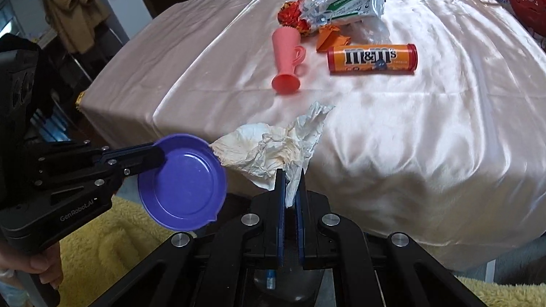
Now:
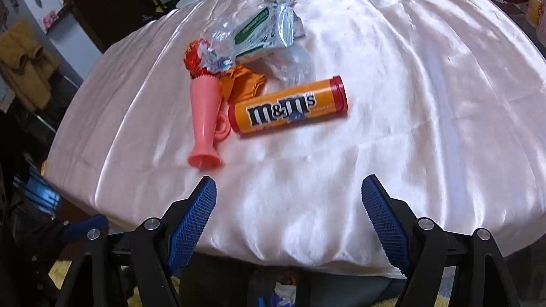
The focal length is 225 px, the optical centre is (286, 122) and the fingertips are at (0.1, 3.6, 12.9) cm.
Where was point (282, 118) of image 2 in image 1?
[370, 63]
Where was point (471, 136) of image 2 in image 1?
[501, 108]
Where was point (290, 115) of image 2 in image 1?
[376, 61]
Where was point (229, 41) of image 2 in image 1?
[326, 6]
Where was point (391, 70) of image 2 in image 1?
[445, 55]
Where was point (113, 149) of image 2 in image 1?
[186, 75]
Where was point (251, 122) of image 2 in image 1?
[345, 61]
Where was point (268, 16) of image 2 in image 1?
out of view
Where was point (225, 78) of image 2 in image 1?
[322, 30]
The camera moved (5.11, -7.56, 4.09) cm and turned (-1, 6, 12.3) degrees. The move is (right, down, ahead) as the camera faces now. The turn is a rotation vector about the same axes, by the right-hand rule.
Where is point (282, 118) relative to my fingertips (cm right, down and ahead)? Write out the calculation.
Same point in image 1: (370, 63)
Lens distortion: too large to triangulate
Estimated depth ≈ 17.9 cm
Right of the camera = (x - centre x) × depth / focal length = (282 - 286) × 17.9 / 225 = -0.3 cm
Down from the camera = (y - centre y) × depth / focal length = (118 - 122) × 17.9 / 225 = -0.3 cm
From the fingertips = (right, down, depth) - fingertips = (-0.3, -0.3, 17.9) - (0.1, 3.6, 12.9) = (-0.4, -3.9, 5.0) cm
If I closed now, would that point be between the fingertips? no
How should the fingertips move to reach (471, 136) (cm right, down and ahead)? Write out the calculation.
Same point in image 1: (501, 108)
Lens distortion: too large to triangulate
Estimated depth ≈ 13.5 cm
Right of the camera ≈ 15.0 cm
Down from the camera ≈ 1.1 cm
From the fingertips = (right, down, depth) - fingertips = (15.0, 1.1, 13.5) - (0.1, 3.6, 12.9) = (14.9, -2.5, 0.6) cm
If I closed now, would that point be between the fingertips? no
